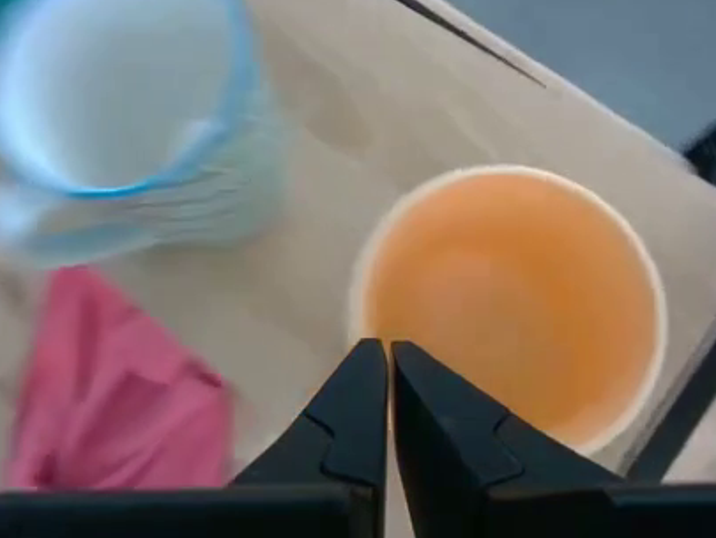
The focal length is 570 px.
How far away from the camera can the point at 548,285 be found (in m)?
0.18

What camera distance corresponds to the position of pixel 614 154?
10.35 inches

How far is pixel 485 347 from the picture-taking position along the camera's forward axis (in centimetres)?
19.6

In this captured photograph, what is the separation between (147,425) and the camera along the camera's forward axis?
1.220 ft

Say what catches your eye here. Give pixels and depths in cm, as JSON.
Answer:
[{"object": "orange mug", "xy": [517, 303], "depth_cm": 19.0}]

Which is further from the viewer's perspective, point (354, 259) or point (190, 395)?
point (190, 395)

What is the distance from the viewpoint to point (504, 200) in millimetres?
173

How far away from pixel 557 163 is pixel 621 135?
0.106 ft

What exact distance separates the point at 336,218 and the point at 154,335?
0.596 ft

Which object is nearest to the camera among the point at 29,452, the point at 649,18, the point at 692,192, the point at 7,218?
the point at 7,218

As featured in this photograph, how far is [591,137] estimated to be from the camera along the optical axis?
0.870 ft

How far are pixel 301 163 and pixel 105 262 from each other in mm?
104

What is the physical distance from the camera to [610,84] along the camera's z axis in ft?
4.22

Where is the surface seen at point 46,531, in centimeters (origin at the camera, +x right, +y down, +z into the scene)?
(-1.9, 1.6, 3.4)

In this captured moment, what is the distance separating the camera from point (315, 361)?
0.827ft

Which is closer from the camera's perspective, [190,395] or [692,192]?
[692,192]

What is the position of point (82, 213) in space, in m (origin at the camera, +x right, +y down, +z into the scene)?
(-0.090, -0.018, 0.185)

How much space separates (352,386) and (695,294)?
219mm
